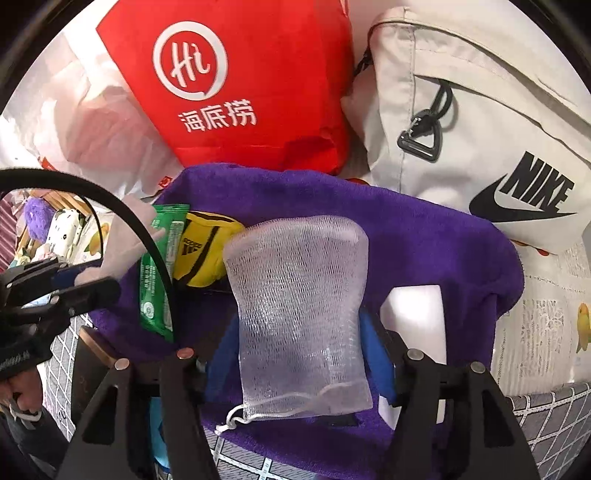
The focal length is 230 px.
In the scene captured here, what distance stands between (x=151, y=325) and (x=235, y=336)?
0.143 meters

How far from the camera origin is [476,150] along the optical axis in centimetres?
11.6

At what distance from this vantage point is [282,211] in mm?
213

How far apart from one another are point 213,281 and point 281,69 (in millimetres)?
170

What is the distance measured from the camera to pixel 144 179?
25.7 centimetres

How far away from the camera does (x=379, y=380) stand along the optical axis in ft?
0.256

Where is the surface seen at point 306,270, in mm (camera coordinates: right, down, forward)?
(3, 10, 118)

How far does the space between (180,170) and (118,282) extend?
9.43 inches

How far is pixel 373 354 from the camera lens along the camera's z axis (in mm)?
90

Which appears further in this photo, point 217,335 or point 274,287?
point 274,287

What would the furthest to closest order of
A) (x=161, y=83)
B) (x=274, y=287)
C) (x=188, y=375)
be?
(x=161, y=83) → (x=274, y=287) → (x=188, y=375)

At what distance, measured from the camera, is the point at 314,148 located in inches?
7.48

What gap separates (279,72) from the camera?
128 millimetres

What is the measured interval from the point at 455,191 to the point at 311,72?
142mm

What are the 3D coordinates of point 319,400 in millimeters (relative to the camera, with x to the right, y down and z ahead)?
(10, 77, 100)

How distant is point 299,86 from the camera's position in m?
0.137

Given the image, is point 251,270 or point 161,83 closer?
point 251,270

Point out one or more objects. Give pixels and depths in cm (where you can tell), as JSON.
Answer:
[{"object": "red paper bag", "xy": [240, 81], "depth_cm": 13.9}, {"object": "white rectangular block", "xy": [417, 321], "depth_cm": 10.5}, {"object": "white Nike bag", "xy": [480, 122]}, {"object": "translucent mesh bag", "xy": [299, 314]}, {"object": "yellow pouch", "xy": [201, 255], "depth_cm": 18.5}]
